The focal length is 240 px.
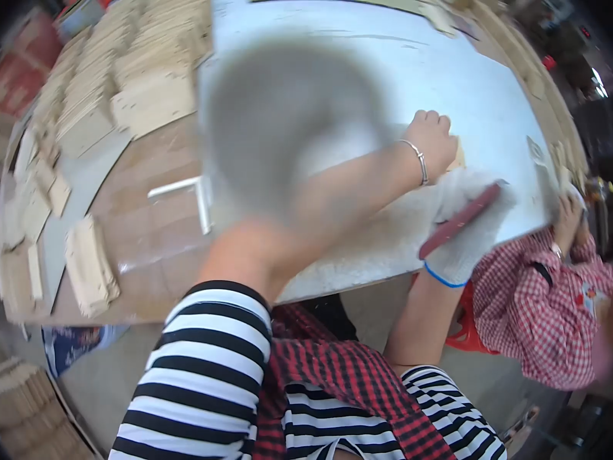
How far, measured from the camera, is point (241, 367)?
0.12 meters

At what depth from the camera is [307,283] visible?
0.985 ft

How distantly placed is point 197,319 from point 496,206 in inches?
9.14

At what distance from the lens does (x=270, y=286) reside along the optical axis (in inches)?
7.38

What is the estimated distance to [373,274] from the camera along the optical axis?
30.9 centimetres

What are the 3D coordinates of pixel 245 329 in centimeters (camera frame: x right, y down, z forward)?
(-3.8, 6.2, 13.4)

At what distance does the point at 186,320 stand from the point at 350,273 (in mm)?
223

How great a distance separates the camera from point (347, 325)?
0.41 meters

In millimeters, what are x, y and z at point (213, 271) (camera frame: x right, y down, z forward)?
(-70, 30, 165)

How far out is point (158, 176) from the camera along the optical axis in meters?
0.29

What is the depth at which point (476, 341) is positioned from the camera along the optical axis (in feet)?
1.98

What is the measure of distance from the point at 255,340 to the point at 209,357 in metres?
0.04

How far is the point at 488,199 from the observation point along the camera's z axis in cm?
13.9

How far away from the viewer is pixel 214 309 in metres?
0.14

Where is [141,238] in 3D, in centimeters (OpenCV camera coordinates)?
(-23.0, 0.9, 27.1)
